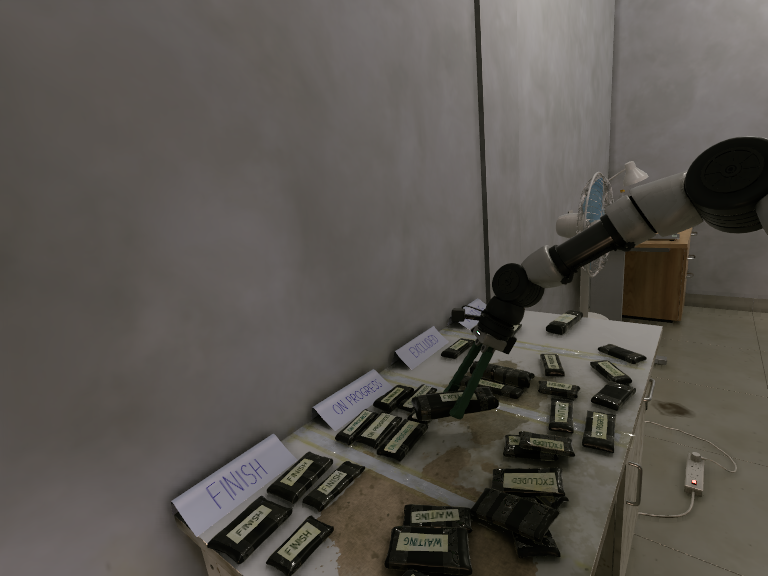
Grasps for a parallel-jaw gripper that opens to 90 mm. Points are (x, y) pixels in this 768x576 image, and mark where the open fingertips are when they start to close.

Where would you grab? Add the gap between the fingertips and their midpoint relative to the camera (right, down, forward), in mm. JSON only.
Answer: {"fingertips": [[545, 415], [577, 419]], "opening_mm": 62, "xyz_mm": [366, 267, 846]}

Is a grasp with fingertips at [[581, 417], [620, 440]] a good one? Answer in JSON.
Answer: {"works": true}

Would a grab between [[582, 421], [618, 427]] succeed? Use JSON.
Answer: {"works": true}

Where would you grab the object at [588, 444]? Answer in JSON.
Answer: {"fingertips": [[579, 429], [620, 437]]}

